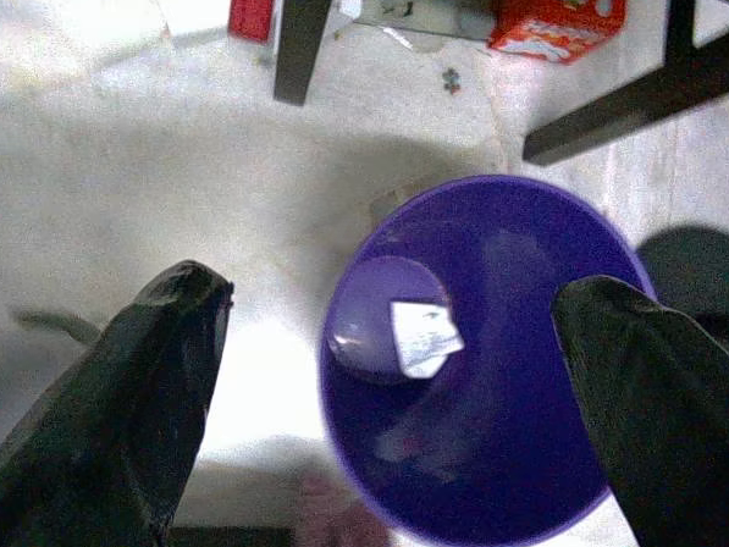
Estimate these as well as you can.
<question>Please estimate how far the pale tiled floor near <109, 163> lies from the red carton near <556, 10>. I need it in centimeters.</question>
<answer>52.0</answer>
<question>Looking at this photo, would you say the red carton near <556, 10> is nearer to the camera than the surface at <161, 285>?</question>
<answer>No.</answer>
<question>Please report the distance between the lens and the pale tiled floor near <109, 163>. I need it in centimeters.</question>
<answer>55.5</answer>
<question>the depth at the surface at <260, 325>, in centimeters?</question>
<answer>59.3</answer>
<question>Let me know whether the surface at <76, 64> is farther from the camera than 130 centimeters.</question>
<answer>No.</answer>
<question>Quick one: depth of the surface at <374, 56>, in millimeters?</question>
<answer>602</answer>
